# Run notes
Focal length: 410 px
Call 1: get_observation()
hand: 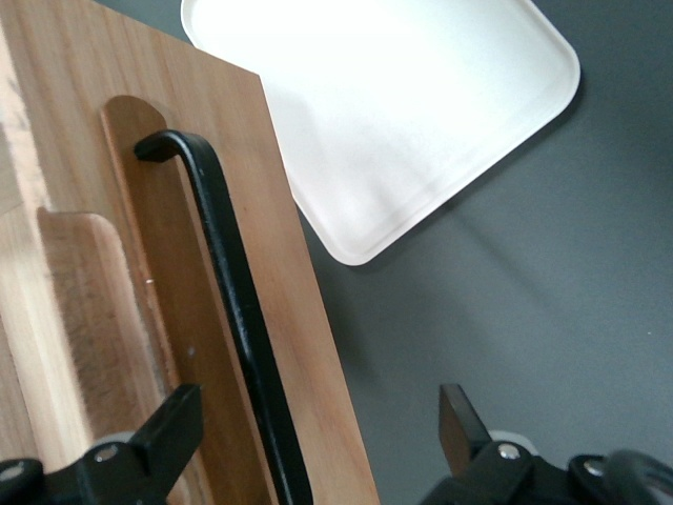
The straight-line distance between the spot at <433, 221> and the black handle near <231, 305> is 273 mm.
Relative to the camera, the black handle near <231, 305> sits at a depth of 142 mm.
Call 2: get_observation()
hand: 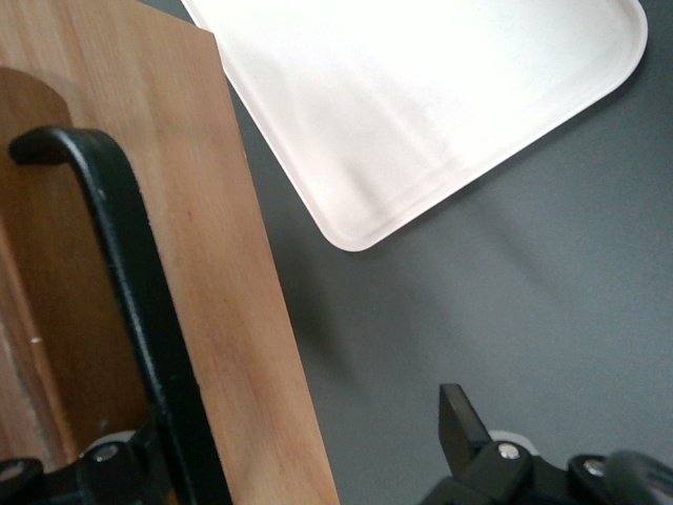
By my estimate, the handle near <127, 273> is 106 mm from the camera.
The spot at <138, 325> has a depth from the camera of 107 mm.
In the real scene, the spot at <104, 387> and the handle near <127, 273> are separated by 50 mm, point to point.
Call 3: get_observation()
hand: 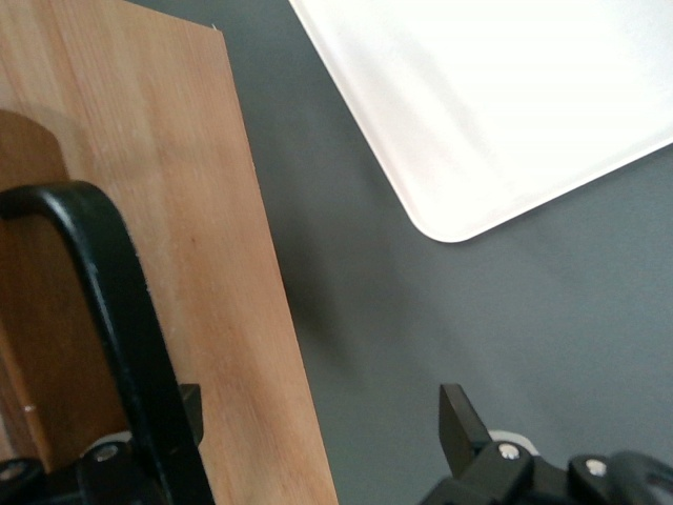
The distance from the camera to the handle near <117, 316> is 95 mm.
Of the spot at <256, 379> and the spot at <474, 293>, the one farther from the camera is the spot at <474, 293>.
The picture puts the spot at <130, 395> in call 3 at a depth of 97 mm.
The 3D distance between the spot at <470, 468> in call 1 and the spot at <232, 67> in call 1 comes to 220 mm.
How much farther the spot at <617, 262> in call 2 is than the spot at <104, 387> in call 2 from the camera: 157 mm.
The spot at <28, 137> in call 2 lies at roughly 112 mm from the camera.
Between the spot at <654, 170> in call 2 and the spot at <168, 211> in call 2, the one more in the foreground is the spot at <168, 211> in call 2.
